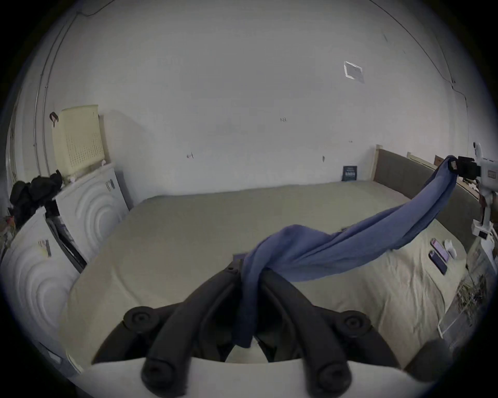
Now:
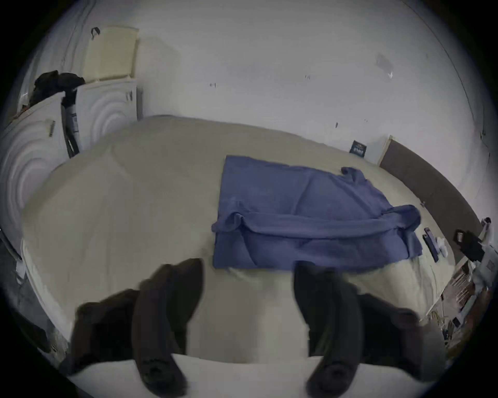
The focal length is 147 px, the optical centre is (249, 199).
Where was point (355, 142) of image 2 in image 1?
[345, 167]
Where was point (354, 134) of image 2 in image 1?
[342, 161]
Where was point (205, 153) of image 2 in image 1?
[210, 273]
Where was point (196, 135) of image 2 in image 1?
[193, 238]
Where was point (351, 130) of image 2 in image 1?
[338, 158]
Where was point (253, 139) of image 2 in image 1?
[248, 222]
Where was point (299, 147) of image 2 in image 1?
[295, 211]
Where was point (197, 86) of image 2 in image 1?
[175, 161]
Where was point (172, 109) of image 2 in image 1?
[158, 189]
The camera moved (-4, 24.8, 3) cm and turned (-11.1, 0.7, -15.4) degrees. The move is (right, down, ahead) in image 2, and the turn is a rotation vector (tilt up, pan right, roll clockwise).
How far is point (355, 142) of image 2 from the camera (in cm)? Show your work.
In image 1: (345, 167)
Lens distortion: too large to triangulate
Depth by eye ≈ 100.7 cm
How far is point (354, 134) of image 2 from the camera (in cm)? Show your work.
In image 1: (342, 161)
Lens distortion: too large to triangulate
Depth by eye ≈ 96.7 cm
